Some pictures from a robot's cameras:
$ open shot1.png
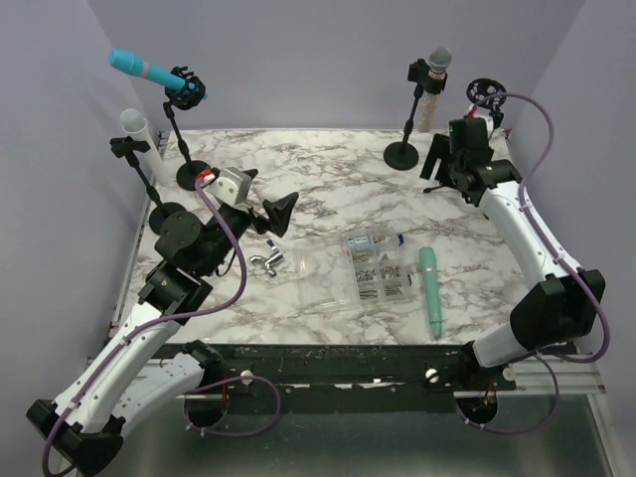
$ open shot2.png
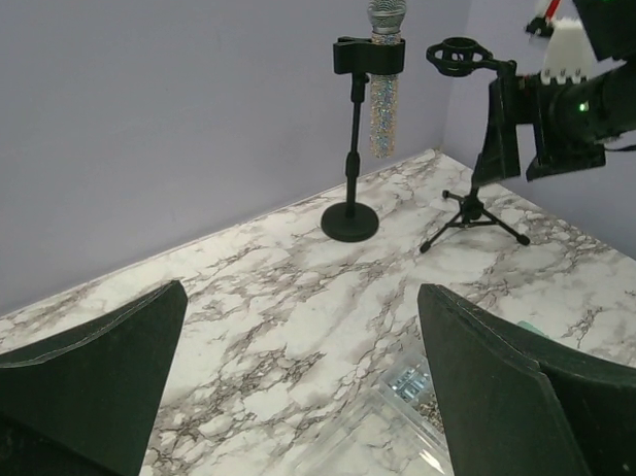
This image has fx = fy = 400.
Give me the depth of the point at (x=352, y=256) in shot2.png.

707 mm.

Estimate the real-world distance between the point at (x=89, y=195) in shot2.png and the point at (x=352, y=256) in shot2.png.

427 mm.

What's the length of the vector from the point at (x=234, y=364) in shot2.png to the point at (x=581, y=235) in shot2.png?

663 mm.

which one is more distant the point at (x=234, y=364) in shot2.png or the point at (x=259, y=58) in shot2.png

The point at (x=259, y=58) in shot2.png.

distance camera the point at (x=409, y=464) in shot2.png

446 mm.

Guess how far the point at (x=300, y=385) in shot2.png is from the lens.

522 mm.

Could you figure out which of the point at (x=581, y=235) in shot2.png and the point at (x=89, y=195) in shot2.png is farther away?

The point at (x=581, y=235) in shot2.png.

